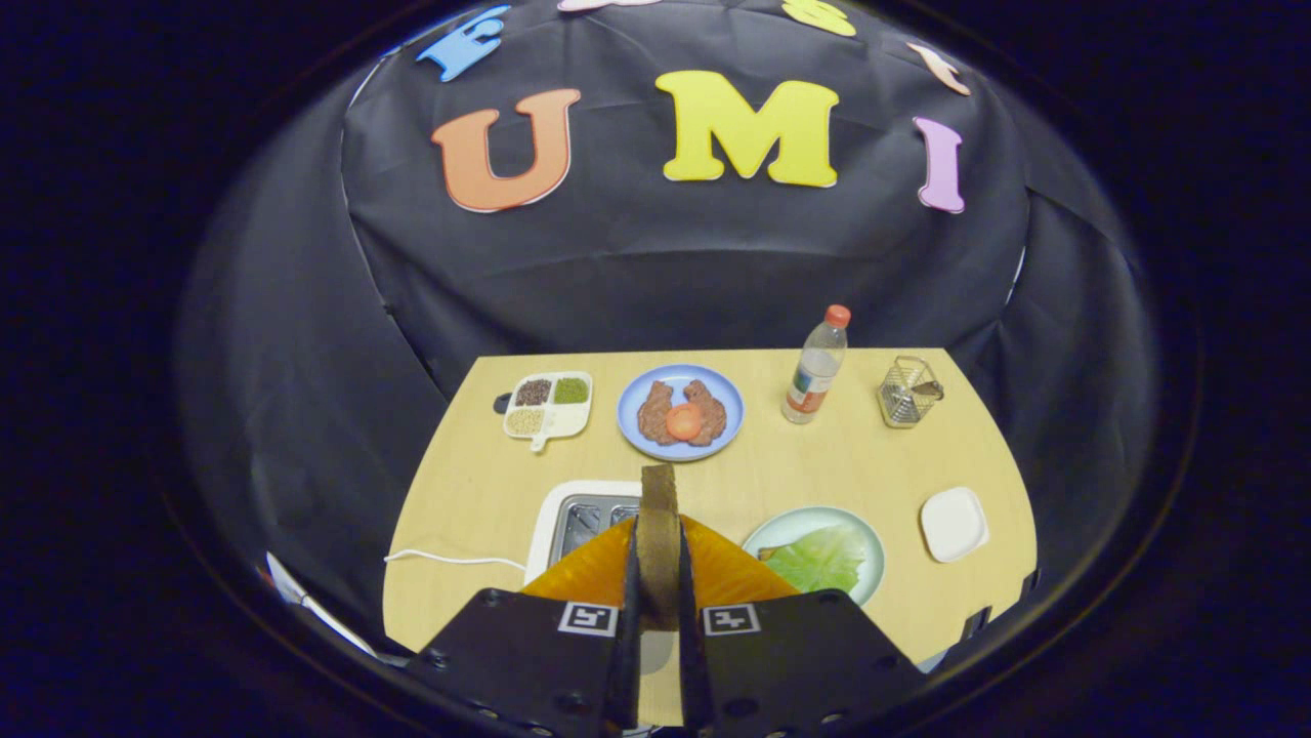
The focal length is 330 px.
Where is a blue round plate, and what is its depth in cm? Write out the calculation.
Pixel: (676, 375)
Edges: (618, 412), (744, 412)
Size in the image = 744 − 618 = 126 px
Real size ≈ 20.0 cm
Depth = focal length × real size ÷ size in the image = 330 × 20.0 ÷ 126 = 52.4 cm
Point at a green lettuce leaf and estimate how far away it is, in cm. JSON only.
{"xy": [816, 562], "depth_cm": 30.7}
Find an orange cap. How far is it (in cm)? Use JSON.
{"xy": [840, 316], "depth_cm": 36.4}
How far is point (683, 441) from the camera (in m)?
0.478
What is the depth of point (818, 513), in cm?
35.7
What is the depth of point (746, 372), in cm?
60.6
